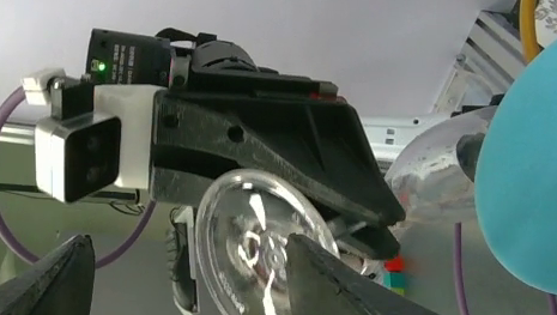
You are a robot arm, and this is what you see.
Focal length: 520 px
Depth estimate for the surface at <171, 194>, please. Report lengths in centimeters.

26.8

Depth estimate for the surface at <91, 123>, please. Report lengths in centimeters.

25.0

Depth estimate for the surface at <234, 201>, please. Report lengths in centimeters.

18.9

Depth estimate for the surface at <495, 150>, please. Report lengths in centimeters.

18.5

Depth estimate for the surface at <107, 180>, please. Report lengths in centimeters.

27.2

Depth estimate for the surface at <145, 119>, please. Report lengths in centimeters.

26.0

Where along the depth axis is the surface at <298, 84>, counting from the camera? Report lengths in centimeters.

28.0

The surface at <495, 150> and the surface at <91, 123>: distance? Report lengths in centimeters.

17.7

